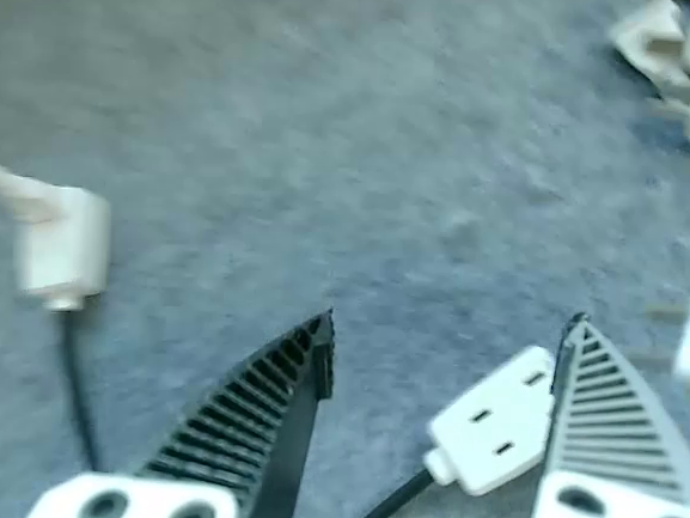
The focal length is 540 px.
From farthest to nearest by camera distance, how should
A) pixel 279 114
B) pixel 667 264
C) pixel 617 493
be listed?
1. pixel 279 114
2. pixel 667 264
3. pixel 617 493

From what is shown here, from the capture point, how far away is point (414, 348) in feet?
0.732

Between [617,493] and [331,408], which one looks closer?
[617,493]

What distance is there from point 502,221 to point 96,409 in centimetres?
20.6

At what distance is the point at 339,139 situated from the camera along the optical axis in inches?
10.71

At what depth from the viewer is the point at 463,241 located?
9.16 inches

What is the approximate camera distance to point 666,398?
0.189 meters

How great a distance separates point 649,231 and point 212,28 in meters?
0.263

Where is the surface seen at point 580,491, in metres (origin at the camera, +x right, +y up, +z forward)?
(0.033, -0.032, 0.075)

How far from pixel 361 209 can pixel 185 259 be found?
0.093 meters

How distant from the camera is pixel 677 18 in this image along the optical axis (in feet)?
0.773

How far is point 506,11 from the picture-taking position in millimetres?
268

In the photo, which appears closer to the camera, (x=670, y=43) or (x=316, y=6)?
(x=670, y=43)

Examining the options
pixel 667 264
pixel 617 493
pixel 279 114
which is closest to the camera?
pixel 617 493

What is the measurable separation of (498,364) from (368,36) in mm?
185

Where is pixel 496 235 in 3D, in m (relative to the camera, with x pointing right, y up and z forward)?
(0.065, 0.010, 0.229)

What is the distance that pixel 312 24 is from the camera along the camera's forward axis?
304mm

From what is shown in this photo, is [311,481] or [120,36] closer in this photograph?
[311,481]

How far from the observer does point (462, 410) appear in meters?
0.194

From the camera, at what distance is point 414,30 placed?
0.922ft

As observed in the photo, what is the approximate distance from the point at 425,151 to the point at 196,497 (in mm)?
206

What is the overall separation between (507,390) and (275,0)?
255 millimetres

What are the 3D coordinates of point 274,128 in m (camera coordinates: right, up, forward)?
(-0.037, 0.069, 0.287)
